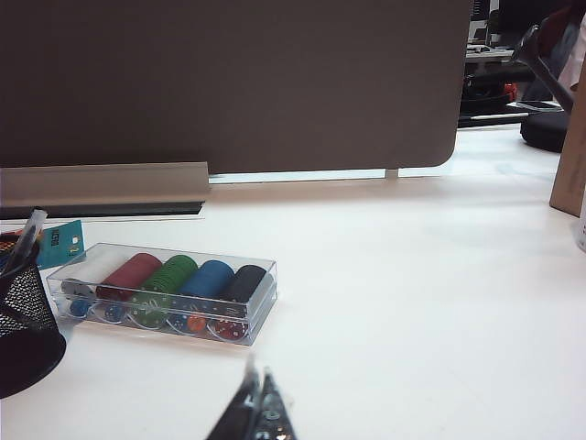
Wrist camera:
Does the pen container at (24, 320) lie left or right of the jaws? Left
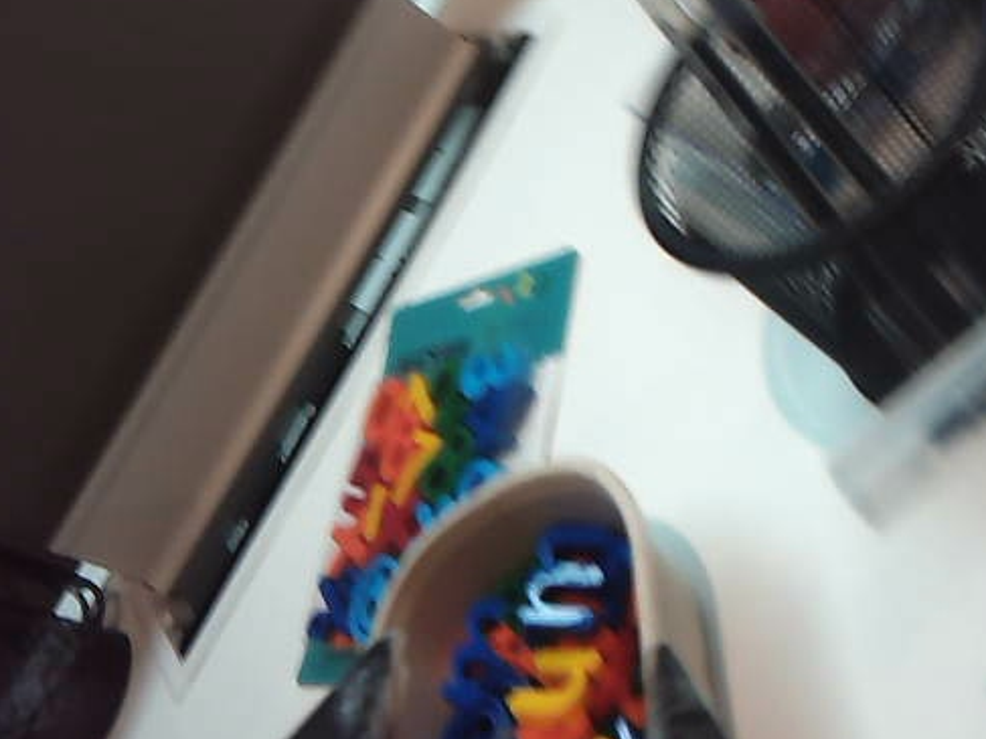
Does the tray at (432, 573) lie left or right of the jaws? Left
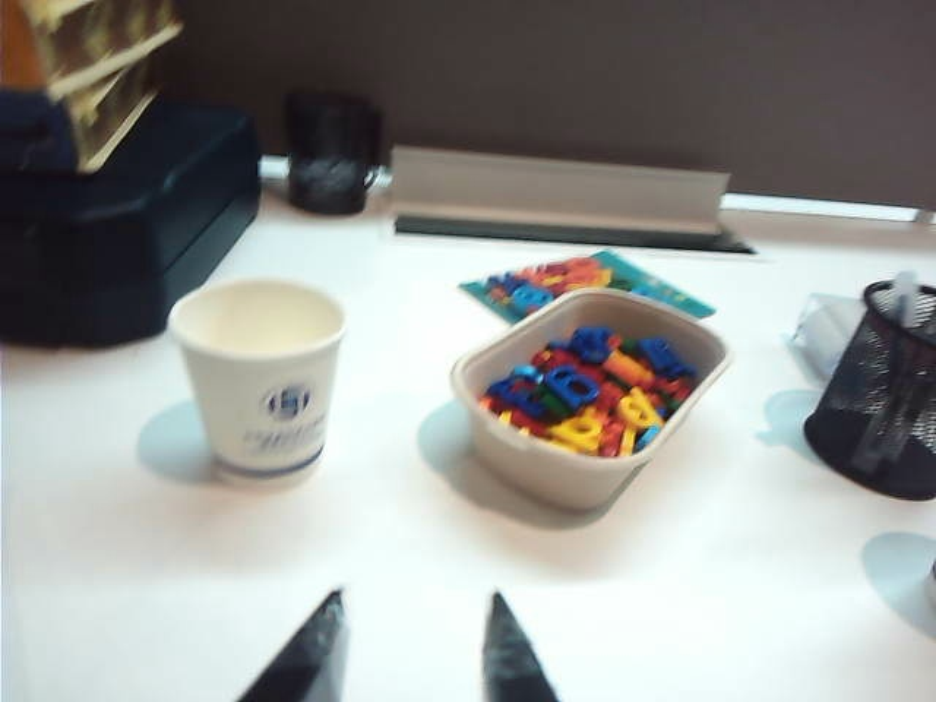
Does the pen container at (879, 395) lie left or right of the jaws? Right
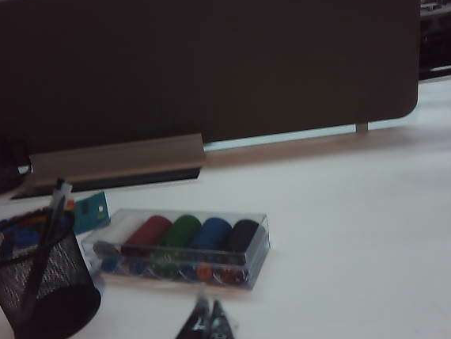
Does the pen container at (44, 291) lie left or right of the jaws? Left
